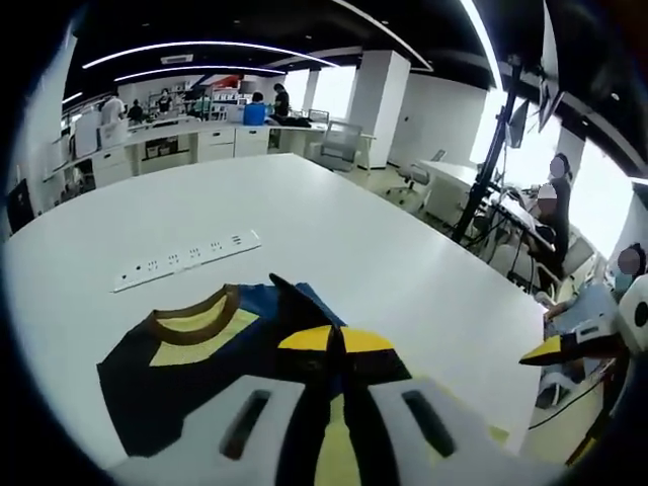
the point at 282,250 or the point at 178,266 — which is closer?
the point at 178,266

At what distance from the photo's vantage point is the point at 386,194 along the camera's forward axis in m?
2.964

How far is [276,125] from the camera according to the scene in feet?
7.043

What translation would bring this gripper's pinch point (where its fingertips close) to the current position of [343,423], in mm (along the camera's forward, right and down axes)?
(26, 12, 127)

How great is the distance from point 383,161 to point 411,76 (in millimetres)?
2290

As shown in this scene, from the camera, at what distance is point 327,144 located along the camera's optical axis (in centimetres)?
254.8

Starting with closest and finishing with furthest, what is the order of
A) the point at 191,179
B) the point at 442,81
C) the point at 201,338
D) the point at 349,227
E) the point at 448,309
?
the point at 201,338, the point at 448,309, the point at 349,227, the point at 191,179, the point at 442,81

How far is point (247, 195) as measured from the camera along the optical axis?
1.698ft

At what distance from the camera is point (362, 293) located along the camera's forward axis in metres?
0.320

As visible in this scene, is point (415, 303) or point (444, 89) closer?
point (415, 303)

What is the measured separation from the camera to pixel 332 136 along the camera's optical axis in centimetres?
254.7

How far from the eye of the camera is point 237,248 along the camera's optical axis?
0.343 meters

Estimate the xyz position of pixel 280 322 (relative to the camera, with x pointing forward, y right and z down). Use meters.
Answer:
(0.241, -0.064, 0.100)

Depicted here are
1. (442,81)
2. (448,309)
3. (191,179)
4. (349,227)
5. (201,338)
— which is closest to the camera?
(201,338)

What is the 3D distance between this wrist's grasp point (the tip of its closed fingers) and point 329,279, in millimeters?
206

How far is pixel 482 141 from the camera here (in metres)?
3.155

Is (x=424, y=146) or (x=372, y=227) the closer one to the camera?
(x=372, y=227)

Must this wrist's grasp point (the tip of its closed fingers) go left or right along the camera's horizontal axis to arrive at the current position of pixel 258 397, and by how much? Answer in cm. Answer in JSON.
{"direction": "left", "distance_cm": 2.3}

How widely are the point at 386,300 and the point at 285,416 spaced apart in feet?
0.945

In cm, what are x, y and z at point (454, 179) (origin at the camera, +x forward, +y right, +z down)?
(165.4, 108.3, -53.9)

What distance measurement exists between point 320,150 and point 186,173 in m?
2.209

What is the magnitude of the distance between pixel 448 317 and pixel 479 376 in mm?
118

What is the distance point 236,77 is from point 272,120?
16.514 feet

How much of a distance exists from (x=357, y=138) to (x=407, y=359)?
103.41 inches

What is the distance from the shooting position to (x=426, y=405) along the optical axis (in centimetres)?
4.6

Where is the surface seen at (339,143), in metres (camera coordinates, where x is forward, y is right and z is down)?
(2.506, 0.078, -1.213)

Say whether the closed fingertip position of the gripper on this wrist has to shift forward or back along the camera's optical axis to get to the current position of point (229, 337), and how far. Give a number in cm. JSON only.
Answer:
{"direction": "forward", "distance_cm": 8.3}
